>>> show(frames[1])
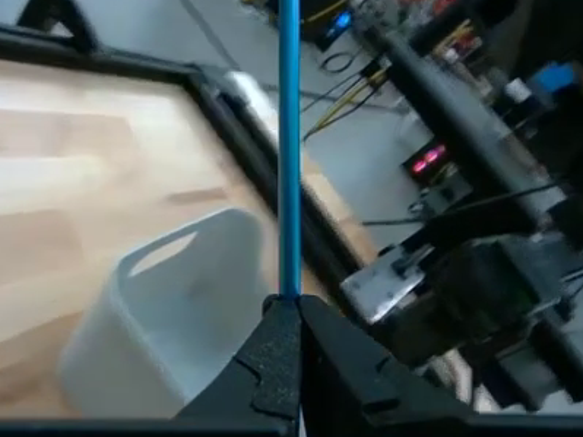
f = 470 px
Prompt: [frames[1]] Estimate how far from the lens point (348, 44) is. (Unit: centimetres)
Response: 549.0

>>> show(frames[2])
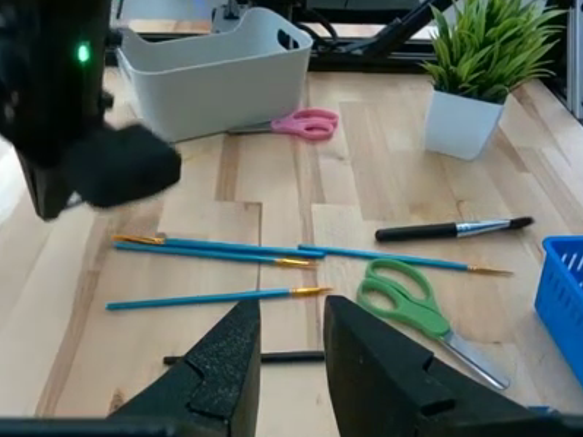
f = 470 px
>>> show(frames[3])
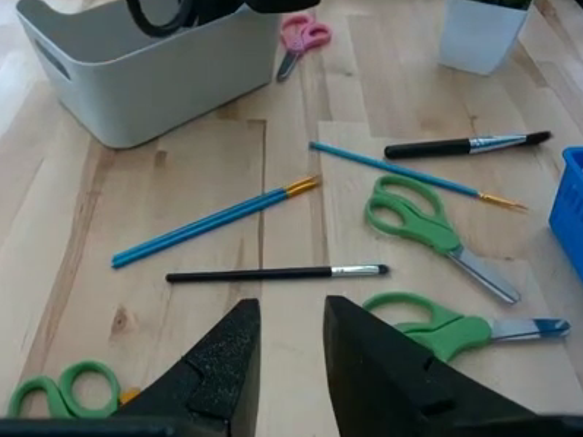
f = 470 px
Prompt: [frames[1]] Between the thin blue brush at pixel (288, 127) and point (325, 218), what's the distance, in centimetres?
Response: 43.0

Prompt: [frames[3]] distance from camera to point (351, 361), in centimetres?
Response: 8.5

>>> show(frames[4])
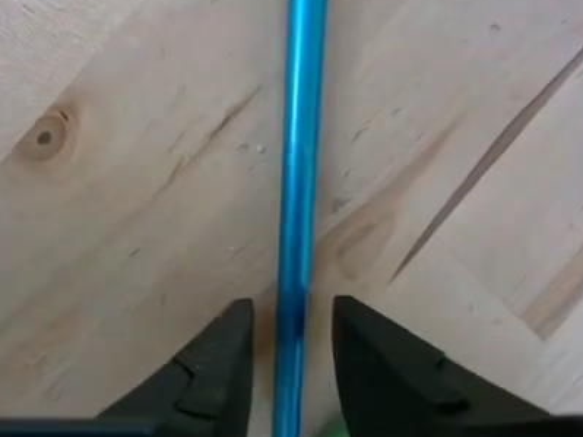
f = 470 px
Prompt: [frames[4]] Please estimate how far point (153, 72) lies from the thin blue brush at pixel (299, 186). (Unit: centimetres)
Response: 4.2

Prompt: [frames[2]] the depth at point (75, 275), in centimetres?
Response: 34.7

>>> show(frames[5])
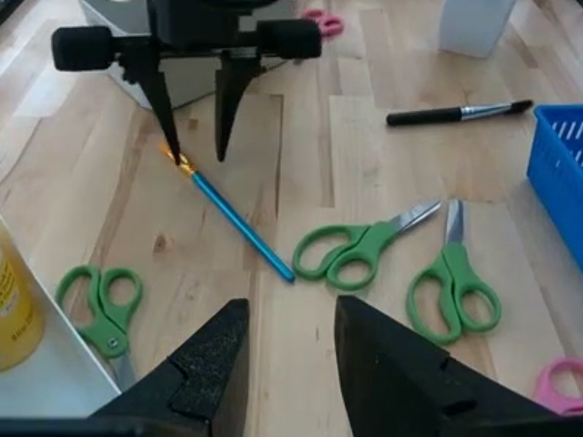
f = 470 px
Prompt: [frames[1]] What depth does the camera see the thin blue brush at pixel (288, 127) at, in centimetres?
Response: 10.8

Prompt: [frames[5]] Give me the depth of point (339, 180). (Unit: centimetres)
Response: 39.0

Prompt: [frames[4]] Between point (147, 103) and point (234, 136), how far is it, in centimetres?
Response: 2.1

